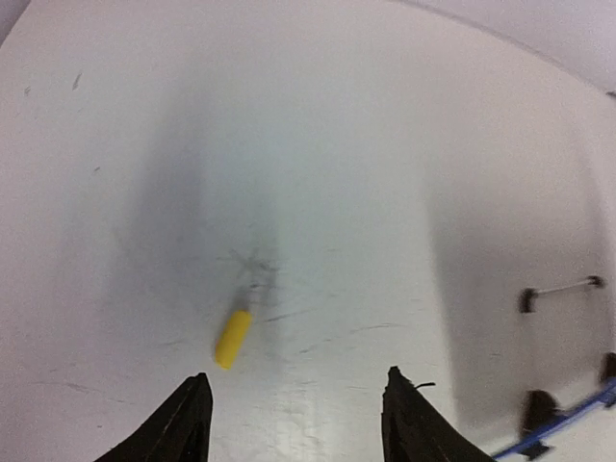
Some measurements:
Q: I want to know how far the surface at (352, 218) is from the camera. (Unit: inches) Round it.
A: 10 in.
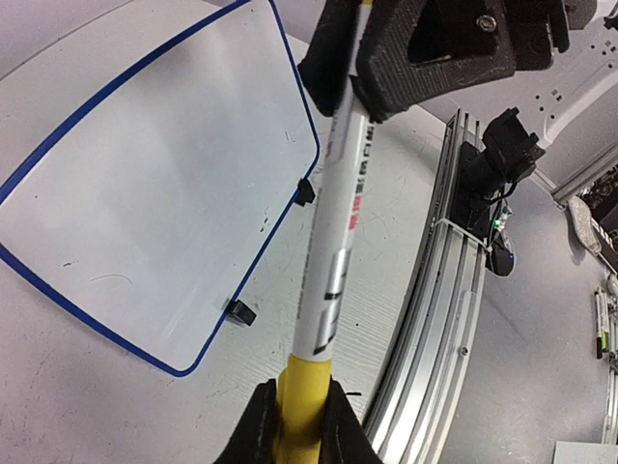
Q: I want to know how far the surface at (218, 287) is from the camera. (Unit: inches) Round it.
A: 11 in.
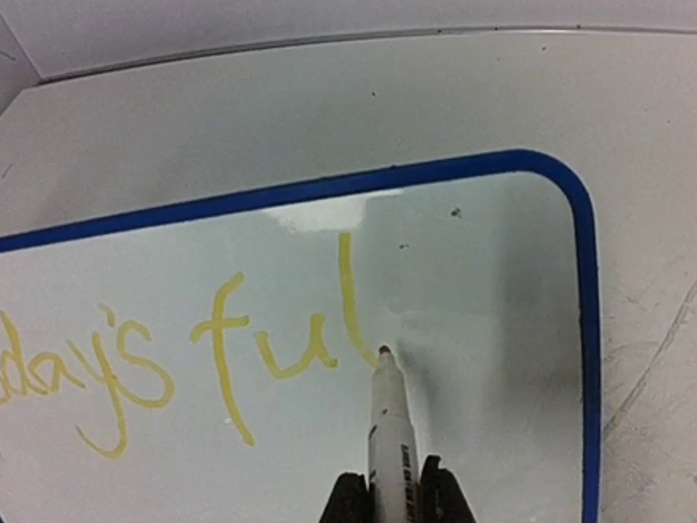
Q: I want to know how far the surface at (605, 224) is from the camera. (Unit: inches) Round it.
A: 13 in.
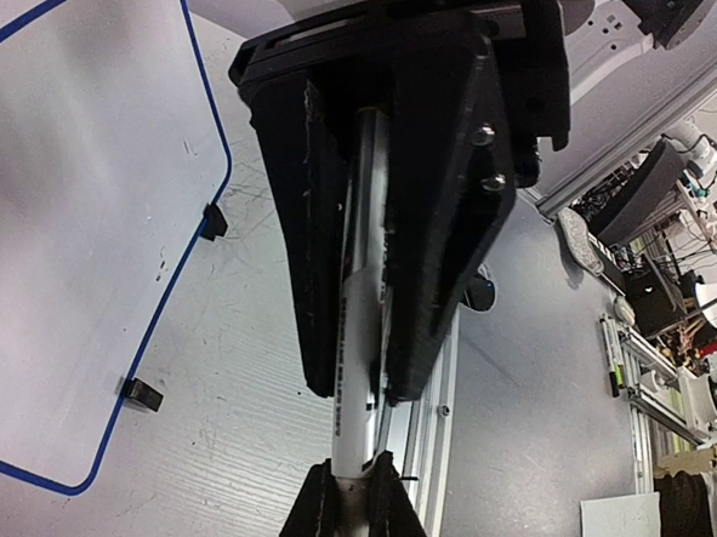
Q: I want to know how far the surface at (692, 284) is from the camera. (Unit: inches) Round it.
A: 132 in.
